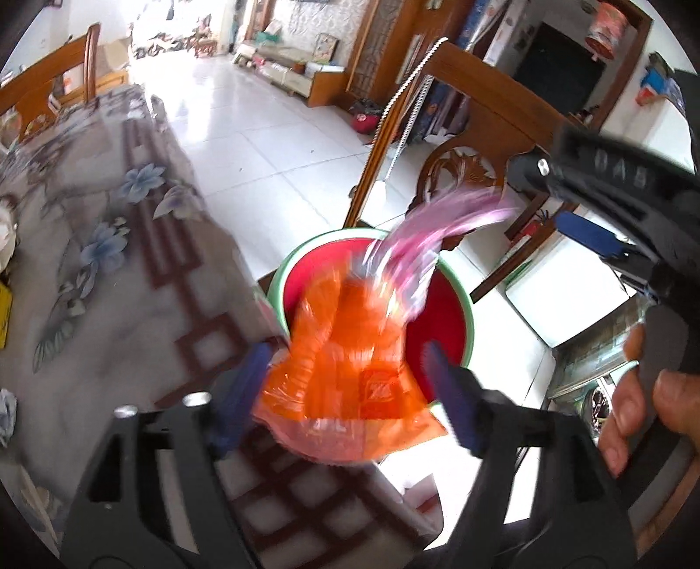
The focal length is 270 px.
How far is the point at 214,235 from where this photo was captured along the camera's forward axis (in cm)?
19.9

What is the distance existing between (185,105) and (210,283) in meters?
2.580

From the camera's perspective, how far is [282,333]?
176 mm

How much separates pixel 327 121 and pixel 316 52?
1052 mm

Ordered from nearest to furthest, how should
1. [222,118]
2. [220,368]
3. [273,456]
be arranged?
[273,456] < [220,368] < [222,118]

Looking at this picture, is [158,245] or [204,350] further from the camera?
[158,245]

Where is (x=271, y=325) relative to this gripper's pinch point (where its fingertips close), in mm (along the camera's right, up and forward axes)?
(-51, 1, 42)

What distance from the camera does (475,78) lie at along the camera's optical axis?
33.7 cm

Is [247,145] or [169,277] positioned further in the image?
[247,145]

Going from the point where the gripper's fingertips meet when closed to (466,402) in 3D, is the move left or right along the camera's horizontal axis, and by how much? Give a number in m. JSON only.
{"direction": "right", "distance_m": 0.039}

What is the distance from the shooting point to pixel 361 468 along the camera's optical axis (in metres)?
0.126

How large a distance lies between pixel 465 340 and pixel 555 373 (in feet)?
4.569

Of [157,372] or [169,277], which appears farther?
[169,277]

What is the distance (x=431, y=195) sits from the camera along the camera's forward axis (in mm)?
504

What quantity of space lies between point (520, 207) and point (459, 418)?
2.608 m

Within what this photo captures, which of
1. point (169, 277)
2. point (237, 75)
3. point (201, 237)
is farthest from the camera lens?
point (237, 75)

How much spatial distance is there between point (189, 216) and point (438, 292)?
1.022 feet

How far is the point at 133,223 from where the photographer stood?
0.177 m

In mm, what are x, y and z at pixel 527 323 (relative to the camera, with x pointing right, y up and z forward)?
(1029, -279, 1285)

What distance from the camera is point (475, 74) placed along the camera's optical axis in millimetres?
333

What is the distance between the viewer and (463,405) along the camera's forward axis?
7.5 cm

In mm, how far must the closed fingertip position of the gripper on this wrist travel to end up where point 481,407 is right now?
74

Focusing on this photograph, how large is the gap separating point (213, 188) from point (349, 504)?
144.6 cm

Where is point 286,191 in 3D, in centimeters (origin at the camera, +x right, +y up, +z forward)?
(-32.8, 44.1, 135.6)

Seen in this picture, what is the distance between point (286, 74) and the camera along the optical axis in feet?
6.773

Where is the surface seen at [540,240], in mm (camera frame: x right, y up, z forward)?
(340, 61, 388)

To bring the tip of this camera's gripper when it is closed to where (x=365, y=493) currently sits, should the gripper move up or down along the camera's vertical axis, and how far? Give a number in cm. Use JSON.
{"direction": "down", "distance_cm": 9.0}
